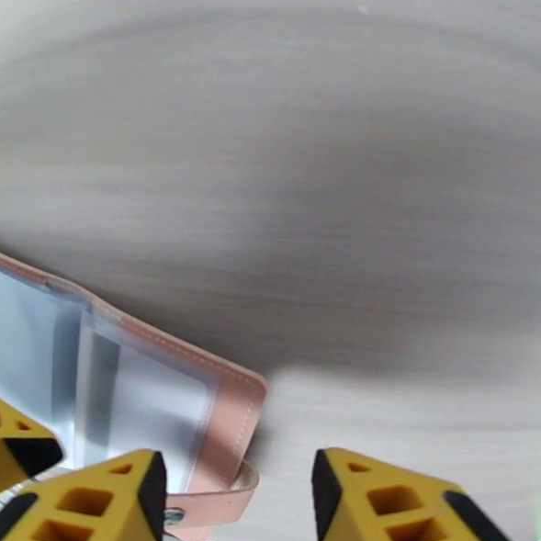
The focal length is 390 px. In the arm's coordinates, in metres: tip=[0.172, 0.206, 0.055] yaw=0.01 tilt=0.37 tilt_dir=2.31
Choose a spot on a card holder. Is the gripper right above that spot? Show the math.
Card holder: at (116, 385)
Spot straight below the gripper: (285, 386)
Gap right in the picture: about -0.071 m
Gap up in the picture: about -0.008 m
Picture right, in the arm's axes = (cos(yaw), sin(yaw)) = (cos(0.01), sin(0.01)) = (1.000, 0.010)
Picture up, in the arm's axes = (-sin(yaw), cos(yaw)) = (-0.010, 1.000)
Move = gap right * picture right + gap up * picture up = -0.071 * (1.000, 0.010) + (-0.008) * (-0.010, 1.000) = (-0.071, -0.009) m
New position = tip + move = (0.172, 0.206) + (-0.071, -0.009) = (0.101, 0.197) m
Length of the move = sqrt((-0.071)^2 + (-0.009)^2) = 0.072 m
Lined up (within 0.02 m)? 0.072 >= 0.02, so no
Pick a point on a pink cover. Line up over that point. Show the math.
Pink cover: at (223, 482)
Spot straight below the gripper: (285, 386)
Gap right in the picture: about -0.023 m
Gap up in the picture: about -0.049 m
Picture right, in the arm's axes = (cos(yaw), sin(yaw)) = (cos(0.01), sin(0.01)) = (1.000, 0.010)
Picture up, in the arm's axes = (-sin(yaw), cos(yaw)) = (-0.010, 1.000)
Move = gap right * picture right + gap up * picture up = -0.023 * (1.000, 0.010) + (-0.049) * (-0.010, 1.000) = (-0.023, -0.049) m
New position = tip + move = (0.172, 0.206) + (-0.023, -0.049) = (0.149, 0.157) m
Length of the move = sqrt((-0.023)^2 + (-0.049)^2) = 0.054 m
Lined up already (within 0.02 m)? 0.054 >= 0.02, so no
